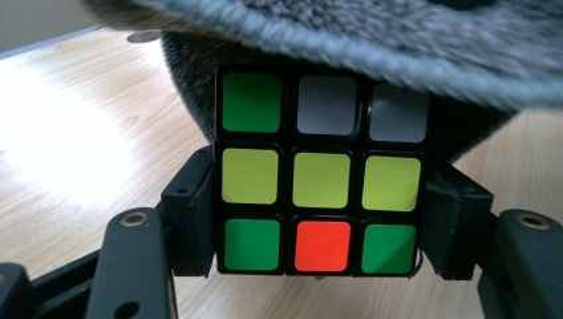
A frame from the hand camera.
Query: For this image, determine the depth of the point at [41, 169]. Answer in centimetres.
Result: 21.1 cm or so.
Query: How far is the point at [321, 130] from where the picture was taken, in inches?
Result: About 3.3 in from the camera.
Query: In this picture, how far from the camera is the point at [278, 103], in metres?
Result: Estimated at 0.082 m.
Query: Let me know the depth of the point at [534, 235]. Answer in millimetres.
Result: It's about 61 mm away.
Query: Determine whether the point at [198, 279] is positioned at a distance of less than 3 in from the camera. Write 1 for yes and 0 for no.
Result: 0
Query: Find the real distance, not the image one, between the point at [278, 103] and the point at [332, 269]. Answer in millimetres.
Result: Approximately 53 mm.
